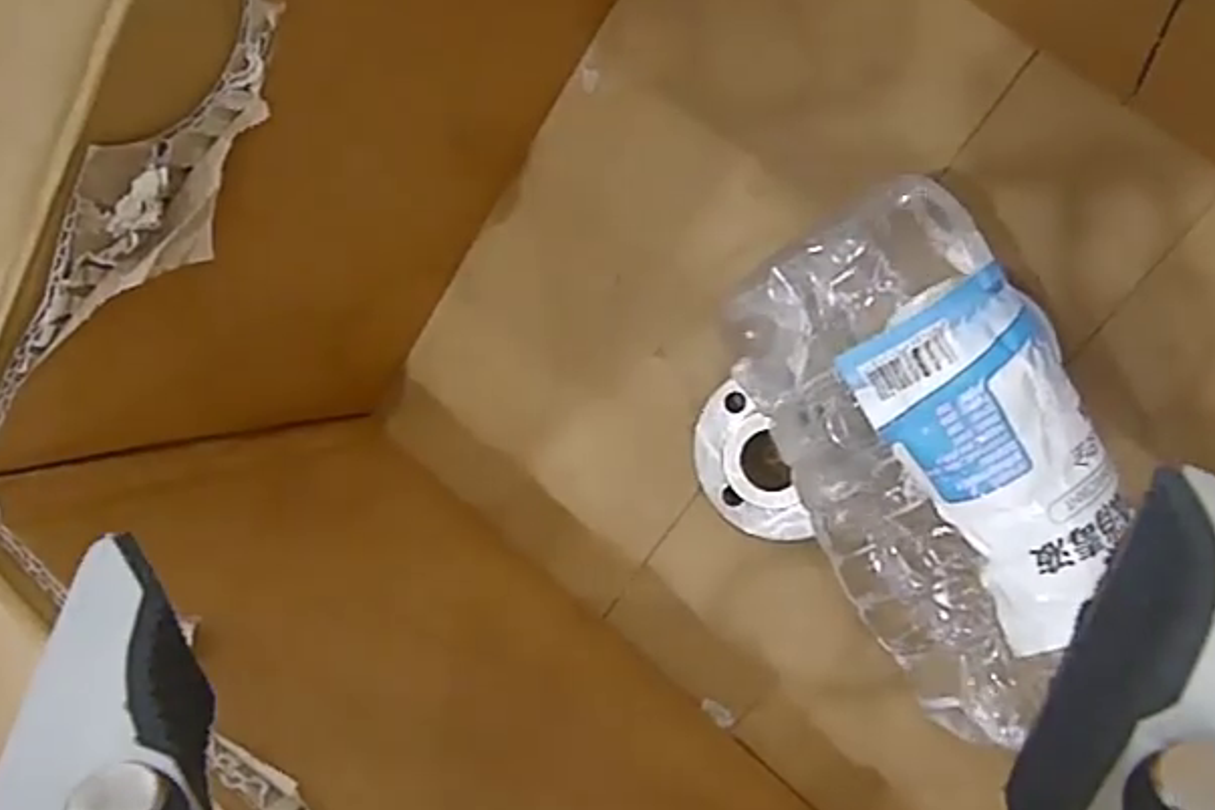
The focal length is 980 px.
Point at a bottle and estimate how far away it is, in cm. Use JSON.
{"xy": [948, 460], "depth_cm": 23.3}
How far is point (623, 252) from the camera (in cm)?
32.1
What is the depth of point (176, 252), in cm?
21.7
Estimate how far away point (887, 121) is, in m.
0.286
